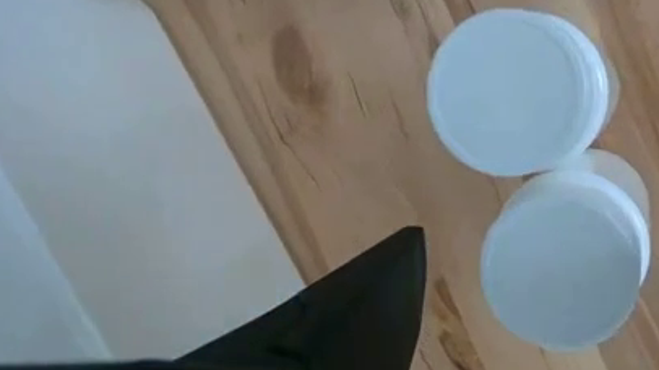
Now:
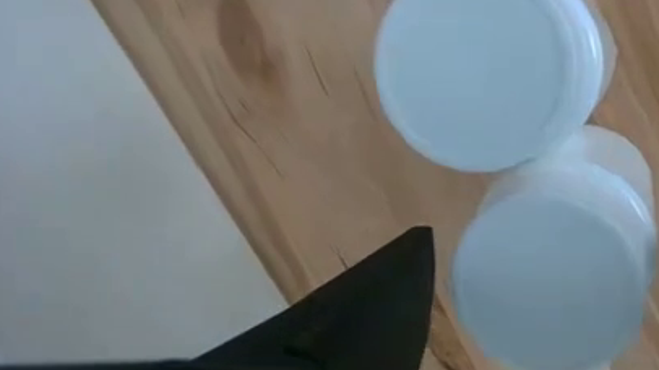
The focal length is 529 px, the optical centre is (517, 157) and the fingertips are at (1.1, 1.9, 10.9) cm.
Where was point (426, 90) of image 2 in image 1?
[469, 108]
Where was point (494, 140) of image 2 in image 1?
[520, 150]
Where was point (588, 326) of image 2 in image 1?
[590, 306]
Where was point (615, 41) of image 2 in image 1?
[619, 78]
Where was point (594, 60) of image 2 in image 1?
[601, 92]
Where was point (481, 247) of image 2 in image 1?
[507, 236]
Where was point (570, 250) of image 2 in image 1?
[579, 243]
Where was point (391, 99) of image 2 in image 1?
[439, 117]
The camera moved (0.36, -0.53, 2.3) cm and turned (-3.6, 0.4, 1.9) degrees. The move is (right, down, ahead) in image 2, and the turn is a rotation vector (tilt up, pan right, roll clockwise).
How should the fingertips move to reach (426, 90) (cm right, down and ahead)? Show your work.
Match in image 1: (469, 108)
Lens distortion: small
Without the rotation = (469, 108) rotated by (3.6, -0.4, -1.9) degrees = (463, 76)
Parallax in x = 463 - 426 = 37 px
Pixels from centre = 463 - 517 = -54 px
Depth = (focal length * move right - pixels from centre * move ahead) / parallax = (529 * 0.36 - (-54) * 2.3) / 37 = (190.44 - (-124.2)) / 37 = 314.64 / 37 = 8.5 cm
Right of the camera = (x - centre x) * depth / focal length = (426 - 517) * 8.5 / 529 = -1.5 cm
Down from the camera = (y - centre y) * depth / focal length = (90 - 157) * 8.5 / 529 = -1.1 cm
Offset = (right, down, depth) - fingertips = (-1.5, -1.1, 8.5) - (1.1, 1.9, 10.9) = (-2.6, -3.0, -2.4) cm
Between the fingers? no
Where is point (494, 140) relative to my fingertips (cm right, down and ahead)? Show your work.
Match in image 1: (520, 150)
Lens distortion: small
Without the rotation = (520, 150) rotated by (3.6, -0.4, -1.9) degrees = (516, 117)
Parallax in y = 117 - 140 = -23 px
Pixels from centre = 117 - 157 = -40 px
Depth = (focal length * move down - pixels from centre * move ahead) / parallax = (529 * (-0.53) - (-40) * 2.3) / (-23) = (-280.37 - (-92)) / (-23) = -188.37 / (-23) = 8.2 cm
Right of the camera = (x - centre x) * depth / focal length = (494 - 517) * 8.2 / 529 = -0.4 cm
Down from the camera = (y - centre y) * depth / focal length = (140 - 157) * 8.2 / 529 = -0.3 cm
Offset = (right, down, depth) - fingertips = (-0.4, -0.3, 8.2) - (1.1, 1.9, 10.9) = (-1.5, -2.2, -2.7) cm
Between the fingers? no
